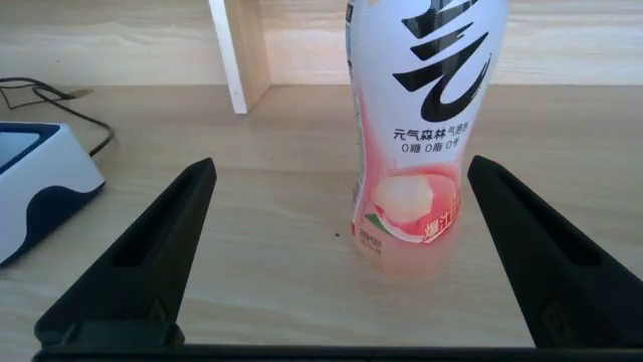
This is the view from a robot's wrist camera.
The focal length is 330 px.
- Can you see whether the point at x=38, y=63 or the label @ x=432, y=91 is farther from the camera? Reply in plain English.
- The point at x=38, y=63 is the farther one.
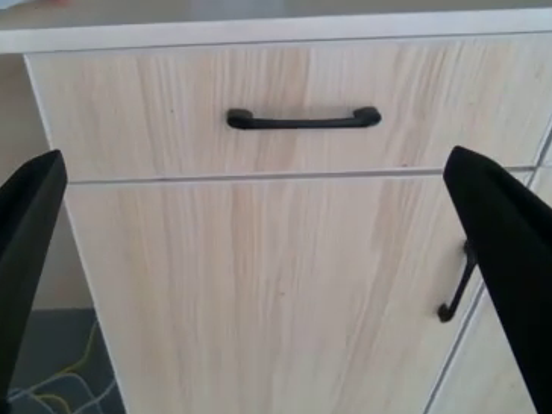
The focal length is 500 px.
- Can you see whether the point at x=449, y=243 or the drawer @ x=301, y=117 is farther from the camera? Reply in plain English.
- The point at x=449, y=243 is the farther one.
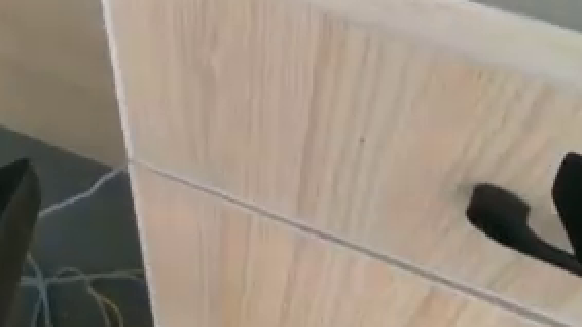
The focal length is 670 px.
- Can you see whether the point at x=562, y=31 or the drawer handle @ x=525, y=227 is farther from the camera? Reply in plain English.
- The drawer handle @ x=525, y=227 is the farther one.
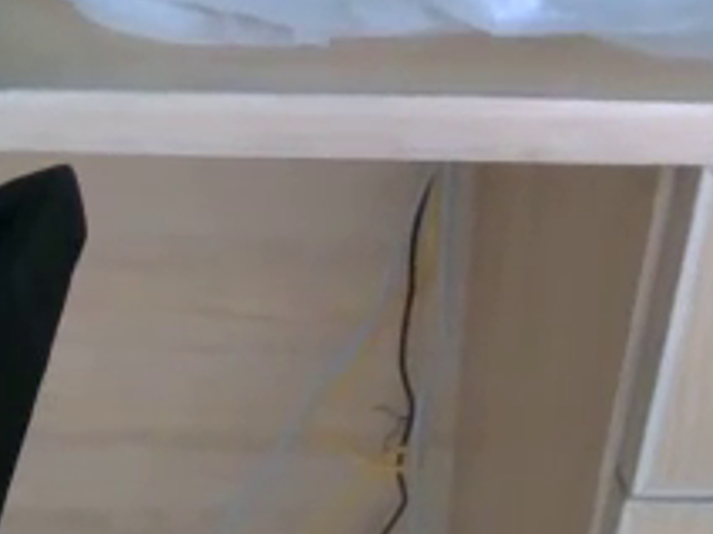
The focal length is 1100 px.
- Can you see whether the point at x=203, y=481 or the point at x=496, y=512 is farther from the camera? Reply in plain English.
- The point at x=203, y=481 is the farther one.
